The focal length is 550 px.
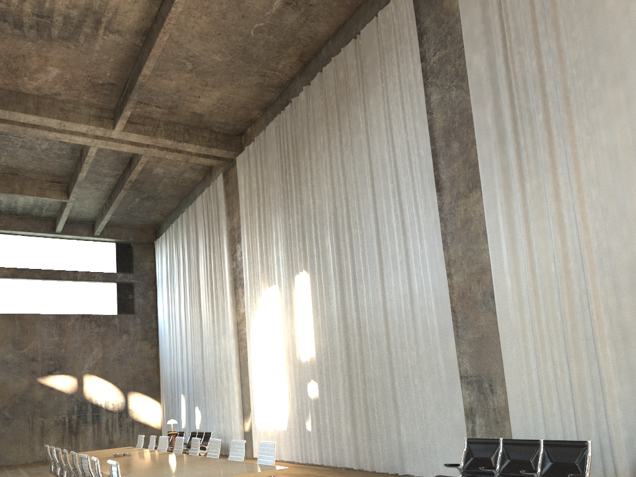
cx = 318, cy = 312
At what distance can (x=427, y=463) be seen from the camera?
9111 millimetres

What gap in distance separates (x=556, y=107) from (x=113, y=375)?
64.2ft

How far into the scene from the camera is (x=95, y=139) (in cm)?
1461

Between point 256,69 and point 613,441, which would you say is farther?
point 256,69

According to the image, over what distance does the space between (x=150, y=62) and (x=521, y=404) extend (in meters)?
9.99

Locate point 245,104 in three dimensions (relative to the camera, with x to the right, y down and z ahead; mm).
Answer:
(-1919, -5523, 14473)

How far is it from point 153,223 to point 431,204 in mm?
16673

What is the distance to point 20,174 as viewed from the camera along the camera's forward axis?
17539mm

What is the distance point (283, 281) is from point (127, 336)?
464 inches

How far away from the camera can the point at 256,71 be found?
13.1 meters

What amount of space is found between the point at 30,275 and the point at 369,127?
16311 mm

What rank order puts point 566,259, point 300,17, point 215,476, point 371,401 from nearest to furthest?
point 215,476 < point 566,259 < point 371,401 < point 300,17

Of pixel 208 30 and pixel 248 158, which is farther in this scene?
pixel 248 158

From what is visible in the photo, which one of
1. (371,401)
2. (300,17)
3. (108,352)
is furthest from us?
(108,352)

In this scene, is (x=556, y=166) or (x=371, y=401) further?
(x=371, y=401)

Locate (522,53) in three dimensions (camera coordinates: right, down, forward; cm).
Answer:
(287, -362, 764)

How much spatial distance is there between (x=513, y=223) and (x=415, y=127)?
282cm

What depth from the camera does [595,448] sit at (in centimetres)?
669

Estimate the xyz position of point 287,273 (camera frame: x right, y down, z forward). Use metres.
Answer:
(-0.74, -0.94, 13.22)

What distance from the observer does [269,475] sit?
6.14 meters

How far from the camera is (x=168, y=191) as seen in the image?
19833mm

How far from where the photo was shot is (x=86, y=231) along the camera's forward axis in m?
22.3

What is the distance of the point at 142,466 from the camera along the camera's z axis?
7.84m
